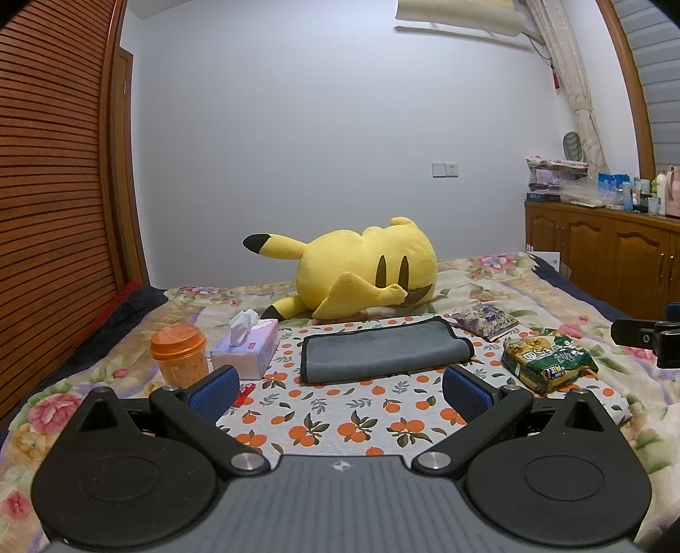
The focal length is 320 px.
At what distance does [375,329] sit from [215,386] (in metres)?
0.57

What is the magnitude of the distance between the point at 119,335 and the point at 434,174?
1802 millimetres

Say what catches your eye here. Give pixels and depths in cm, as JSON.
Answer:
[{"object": "big yellow plush toy", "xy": [361, 272], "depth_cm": 80.3}, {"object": "orange lidded plastic cup", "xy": [179, 353], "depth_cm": 36.1}, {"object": "pale purple cardboard tissue box", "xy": [245, 349], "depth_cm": 51.5}]

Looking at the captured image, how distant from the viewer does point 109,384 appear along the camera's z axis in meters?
0.48

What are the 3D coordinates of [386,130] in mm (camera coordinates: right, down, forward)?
(255, -979, 1697)

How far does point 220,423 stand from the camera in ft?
1.33

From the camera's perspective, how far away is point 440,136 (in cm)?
171.5

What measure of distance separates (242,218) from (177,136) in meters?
0.72

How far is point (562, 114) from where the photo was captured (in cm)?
157.9

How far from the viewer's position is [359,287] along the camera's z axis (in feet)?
2.41

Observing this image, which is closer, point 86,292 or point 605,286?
point 86,292

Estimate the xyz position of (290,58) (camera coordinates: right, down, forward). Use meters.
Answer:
(-0.326, -1.443, 1.523)

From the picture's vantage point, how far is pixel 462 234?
6.223 ft

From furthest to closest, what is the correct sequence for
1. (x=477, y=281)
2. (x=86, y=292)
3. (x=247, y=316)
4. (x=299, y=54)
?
1. (x=299, y=54)
2. (x=477, y=281)
3. (x=86, y=292)
4. (x=247, y=316)

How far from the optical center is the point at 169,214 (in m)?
1.76

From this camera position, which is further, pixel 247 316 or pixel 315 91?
pixel 315 91

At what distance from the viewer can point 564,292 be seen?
2.730ft

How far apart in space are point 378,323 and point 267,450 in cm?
43.5
